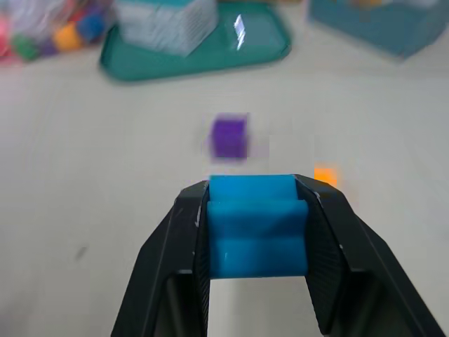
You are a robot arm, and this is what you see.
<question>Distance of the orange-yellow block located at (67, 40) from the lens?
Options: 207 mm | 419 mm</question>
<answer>419 mm</answer>
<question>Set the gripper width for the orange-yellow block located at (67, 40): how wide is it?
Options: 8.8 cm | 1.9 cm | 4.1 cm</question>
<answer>4.1 cm</answer>
